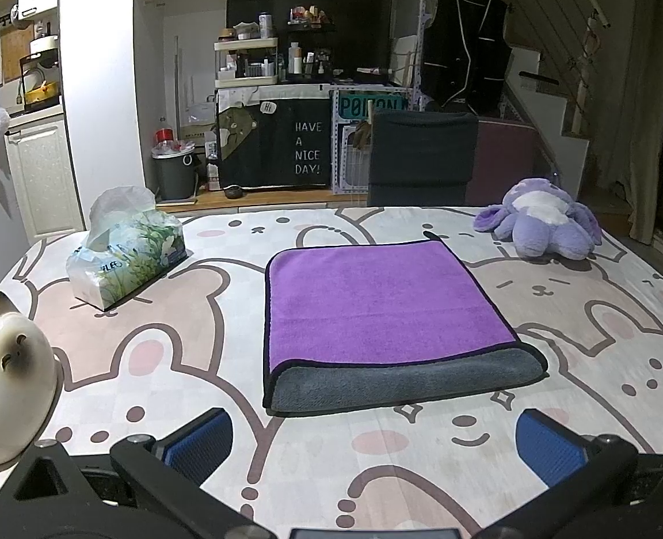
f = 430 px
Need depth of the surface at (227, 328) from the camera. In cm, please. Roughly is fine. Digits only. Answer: 51
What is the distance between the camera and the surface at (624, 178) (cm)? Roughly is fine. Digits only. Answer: 274
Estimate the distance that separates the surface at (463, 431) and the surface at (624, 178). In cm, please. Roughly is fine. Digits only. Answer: 331
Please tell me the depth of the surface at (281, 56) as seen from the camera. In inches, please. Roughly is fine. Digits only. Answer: 85
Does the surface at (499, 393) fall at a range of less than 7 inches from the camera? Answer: No.
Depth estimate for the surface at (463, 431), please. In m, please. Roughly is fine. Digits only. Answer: 0.37
